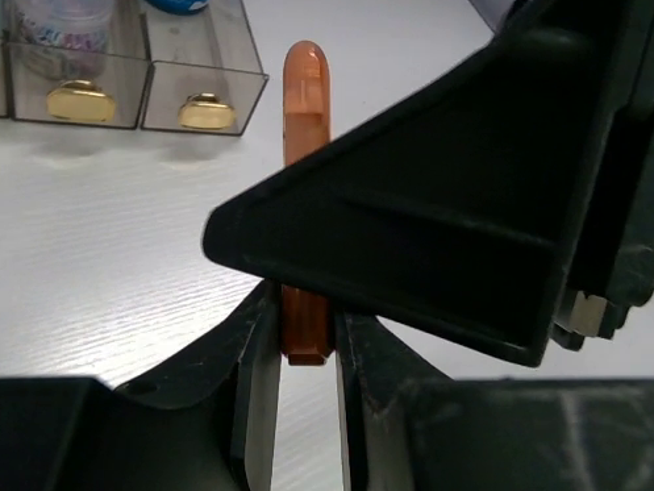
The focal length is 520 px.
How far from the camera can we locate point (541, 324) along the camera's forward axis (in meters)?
0.10

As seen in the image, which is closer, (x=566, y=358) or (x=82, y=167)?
(x=82, y=167)

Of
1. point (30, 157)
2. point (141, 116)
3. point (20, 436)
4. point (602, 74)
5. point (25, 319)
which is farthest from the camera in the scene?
point (141, 116)

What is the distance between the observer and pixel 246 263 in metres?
0.12

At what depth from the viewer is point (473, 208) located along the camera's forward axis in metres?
0.11

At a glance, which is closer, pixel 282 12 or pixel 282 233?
pixel 282 233

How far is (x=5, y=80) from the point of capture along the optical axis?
11.75 inches

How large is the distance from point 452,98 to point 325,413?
0.09m

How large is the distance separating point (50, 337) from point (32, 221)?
7.3 cm

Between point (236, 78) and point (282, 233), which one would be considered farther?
point (236, 78)

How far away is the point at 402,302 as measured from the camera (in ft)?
0.37

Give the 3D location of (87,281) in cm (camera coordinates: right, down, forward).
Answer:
(-13.9, 2.1, 29.8)

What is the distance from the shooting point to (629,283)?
0.11 m

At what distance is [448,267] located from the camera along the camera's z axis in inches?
4.36

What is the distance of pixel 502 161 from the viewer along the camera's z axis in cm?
10.8

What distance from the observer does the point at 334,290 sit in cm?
11.7

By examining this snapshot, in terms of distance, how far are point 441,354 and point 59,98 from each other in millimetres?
305

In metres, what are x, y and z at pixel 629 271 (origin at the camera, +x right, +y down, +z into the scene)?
(0.064, 0.006, 0.109)

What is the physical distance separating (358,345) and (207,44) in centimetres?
40.8

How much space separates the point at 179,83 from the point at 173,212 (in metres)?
0.09

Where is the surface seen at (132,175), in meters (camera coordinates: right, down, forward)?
(-0.131, -0.047, 0.345)

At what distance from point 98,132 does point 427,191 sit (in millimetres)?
305

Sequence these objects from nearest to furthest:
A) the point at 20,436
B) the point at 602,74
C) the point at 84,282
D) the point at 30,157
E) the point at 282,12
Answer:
the point at 20,436
the point at 602,74
the point at 84,282
the point at 30,157
the point at 282,12
